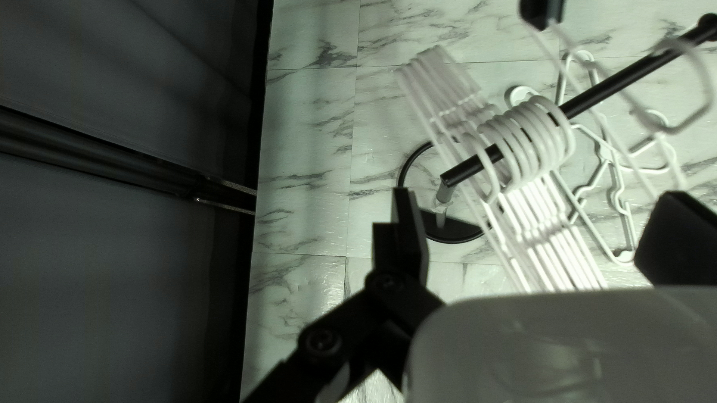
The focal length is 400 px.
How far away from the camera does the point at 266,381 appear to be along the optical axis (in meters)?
0.09

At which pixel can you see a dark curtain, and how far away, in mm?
(112, 247), 530 mm

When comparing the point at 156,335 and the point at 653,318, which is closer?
the point at 653,318

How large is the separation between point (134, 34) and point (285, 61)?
8.84 inches

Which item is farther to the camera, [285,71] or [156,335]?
[285,71]

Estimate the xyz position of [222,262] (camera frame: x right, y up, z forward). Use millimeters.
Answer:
(-261, -95, 777)

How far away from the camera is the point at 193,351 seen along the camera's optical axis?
687mm

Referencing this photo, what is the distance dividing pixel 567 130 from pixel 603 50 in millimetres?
431

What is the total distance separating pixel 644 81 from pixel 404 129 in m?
0.34

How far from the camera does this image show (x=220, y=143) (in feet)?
2.47

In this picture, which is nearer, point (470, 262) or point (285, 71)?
point (470, 262)

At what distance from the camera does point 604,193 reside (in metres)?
0.57

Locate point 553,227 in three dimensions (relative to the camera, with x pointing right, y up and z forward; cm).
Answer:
(16.1, -1.3, 34.3)

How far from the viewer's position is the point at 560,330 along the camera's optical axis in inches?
2.98

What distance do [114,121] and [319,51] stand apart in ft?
1.08

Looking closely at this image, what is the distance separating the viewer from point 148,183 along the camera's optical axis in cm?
58.5

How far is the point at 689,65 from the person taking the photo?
567 millimetres

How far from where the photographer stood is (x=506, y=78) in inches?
24.15
